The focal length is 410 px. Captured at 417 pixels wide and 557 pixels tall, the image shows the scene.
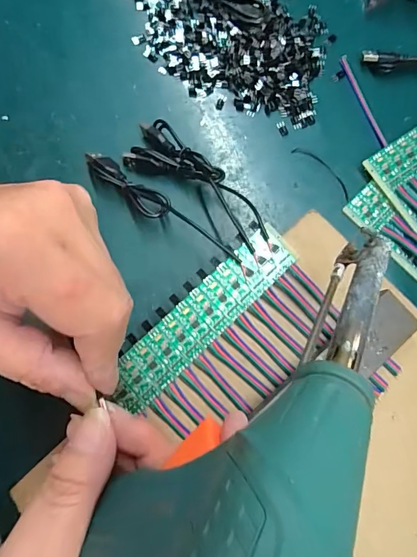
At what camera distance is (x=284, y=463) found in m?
0.12

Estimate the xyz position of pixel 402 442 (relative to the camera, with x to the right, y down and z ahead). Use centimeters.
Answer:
(12.1, 10.0, 26.1)

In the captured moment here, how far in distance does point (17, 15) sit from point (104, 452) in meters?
0.37

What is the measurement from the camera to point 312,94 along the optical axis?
330 mm

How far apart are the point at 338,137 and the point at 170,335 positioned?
0.698 ft

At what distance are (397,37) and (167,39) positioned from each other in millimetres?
205

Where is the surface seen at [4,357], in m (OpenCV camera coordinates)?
(-0.077, 0.029, 0.163)

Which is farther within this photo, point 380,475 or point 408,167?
point 408,167

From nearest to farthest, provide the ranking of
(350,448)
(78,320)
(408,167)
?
1. (350,448)
2. (78,320)
3. (408,167)

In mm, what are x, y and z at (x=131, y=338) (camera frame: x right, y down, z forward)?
(-49, 36, 269)

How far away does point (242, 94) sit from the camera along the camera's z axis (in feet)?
1.08

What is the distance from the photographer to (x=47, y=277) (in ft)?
0.46

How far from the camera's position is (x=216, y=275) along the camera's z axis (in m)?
0.27

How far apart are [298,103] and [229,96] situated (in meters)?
0.06

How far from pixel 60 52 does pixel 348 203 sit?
0.912 ft

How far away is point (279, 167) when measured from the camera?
0.33 meters

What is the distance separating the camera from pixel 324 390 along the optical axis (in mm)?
132

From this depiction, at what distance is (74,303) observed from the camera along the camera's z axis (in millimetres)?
143

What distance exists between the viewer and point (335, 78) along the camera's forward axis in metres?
0.34

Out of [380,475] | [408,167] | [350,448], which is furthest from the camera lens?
[408,167]

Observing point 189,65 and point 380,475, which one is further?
point 189,65

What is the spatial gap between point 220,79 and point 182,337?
8.58 inches

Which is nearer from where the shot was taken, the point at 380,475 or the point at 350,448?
the point at 350,448
